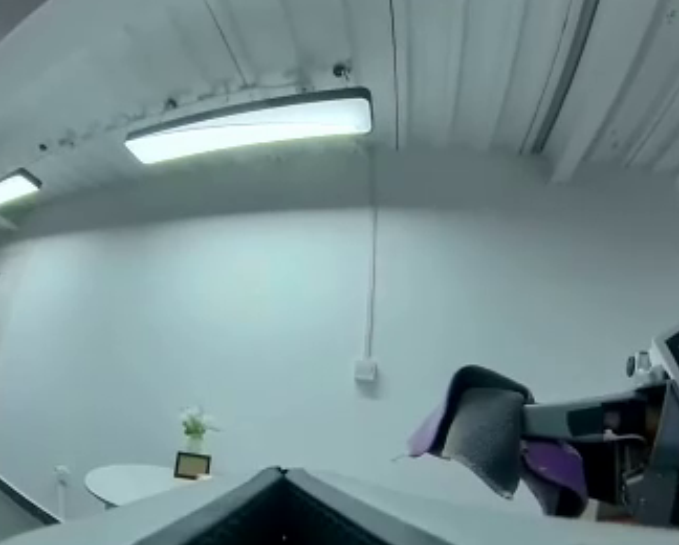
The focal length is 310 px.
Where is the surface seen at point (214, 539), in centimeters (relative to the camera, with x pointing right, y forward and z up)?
(-2.9, 5.7, -6.6)

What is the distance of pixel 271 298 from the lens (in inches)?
62.51

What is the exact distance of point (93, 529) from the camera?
0.046 meters

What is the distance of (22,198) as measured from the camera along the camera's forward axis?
7.170 ft

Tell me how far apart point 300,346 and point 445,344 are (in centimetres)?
67.0

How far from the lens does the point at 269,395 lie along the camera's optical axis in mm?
1376

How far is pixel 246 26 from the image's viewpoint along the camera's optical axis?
1200 mm

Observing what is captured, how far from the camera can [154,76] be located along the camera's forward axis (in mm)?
1375

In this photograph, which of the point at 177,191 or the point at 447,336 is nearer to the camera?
the point at 447,336

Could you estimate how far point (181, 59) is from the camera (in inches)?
51.71

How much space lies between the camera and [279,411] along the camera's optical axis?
133.9cm

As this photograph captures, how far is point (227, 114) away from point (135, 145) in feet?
1.846

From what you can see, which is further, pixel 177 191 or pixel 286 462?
pixel 177 191

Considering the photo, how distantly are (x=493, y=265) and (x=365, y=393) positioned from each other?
0.879 m

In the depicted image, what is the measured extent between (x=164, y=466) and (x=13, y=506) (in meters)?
1.488

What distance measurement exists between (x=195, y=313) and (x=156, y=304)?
303 millimetres

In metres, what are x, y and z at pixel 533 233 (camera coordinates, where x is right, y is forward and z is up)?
(1.014, 1.587, 0.218)

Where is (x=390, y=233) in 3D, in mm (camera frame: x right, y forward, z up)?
(267, 1667, 202)

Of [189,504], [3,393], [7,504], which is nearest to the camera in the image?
[189,504]

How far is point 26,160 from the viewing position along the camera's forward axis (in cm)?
175.5

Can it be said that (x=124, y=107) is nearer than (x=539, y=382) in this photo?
No

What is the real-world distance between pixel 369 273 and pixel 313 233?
0.388 meters

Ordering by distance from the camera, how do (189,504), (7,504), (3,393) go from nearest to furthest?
(189,504) → (7,504) → (3,393)
